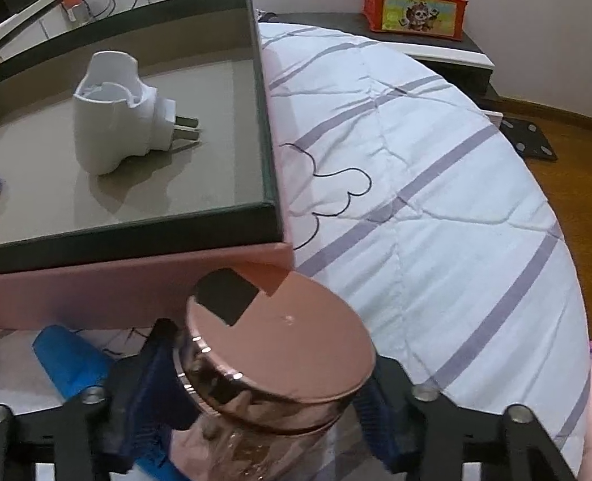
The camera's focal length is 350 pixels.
1. What is the depth value of the box at pixel (81, 282)?
I'd estimate 9.6 centimetres.
2. From the camera's point of view, is the rose-gold canister at pixel (268, 396) or point (149, 454) farther away?
Point (149, 454) is the farther one.
3. What's the camera's distance to point (477, 3)?
The depth is 100.1 centimetres.
4. Which is further into the scene, point (282, 94) or point (312, 387)?
The farther one is point (282, 94).
5. For this photo, is point (404, 140) or point (249, 246) closer to the camera?
Point (249, 246) is closer.
6. Depth of point (71, 24) from the viewer?
It's roughly 93.6 centimetres from the lens.
